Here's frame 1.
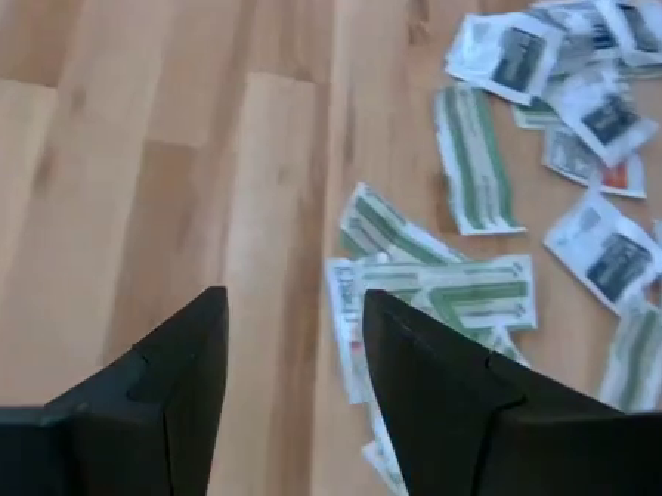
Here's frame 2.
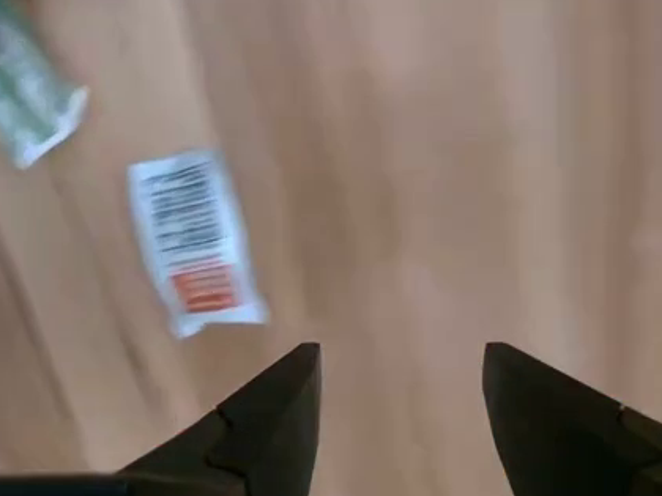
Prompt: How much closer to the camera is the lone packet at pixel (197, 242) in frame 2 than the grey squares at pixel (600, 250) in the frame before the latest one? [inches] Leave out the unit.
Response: 3

